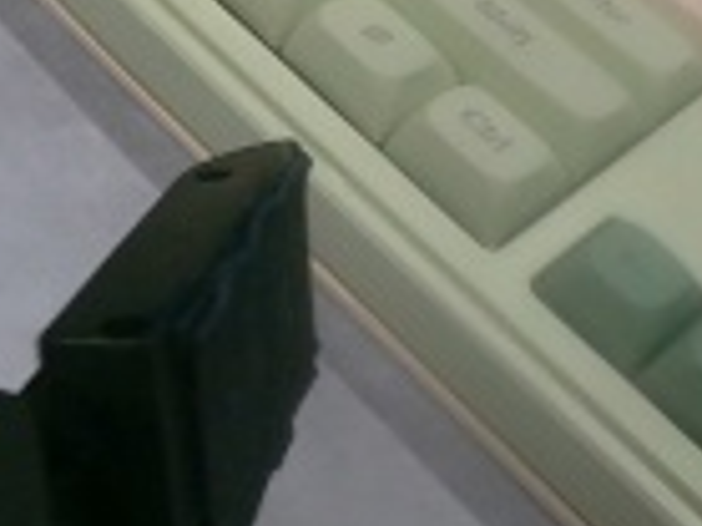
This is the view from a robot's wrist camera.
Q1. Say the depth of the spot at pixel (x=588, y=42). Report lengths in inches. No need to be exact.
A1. 7 in

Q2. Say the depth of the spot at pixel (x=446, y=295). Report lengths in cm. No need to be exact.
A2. 15 cm

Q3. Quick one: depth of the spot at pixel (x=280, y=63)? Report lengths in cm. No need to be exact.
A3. 17 cm

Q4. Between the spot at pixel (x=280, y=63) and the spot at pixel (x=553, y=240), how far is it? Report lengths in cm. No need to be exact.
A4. 5 cm

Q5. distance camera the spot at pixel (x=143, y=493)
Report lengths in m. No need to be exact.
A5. 0.08 m

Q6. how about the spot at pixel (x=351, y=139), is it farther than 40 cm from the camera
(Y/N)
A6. N

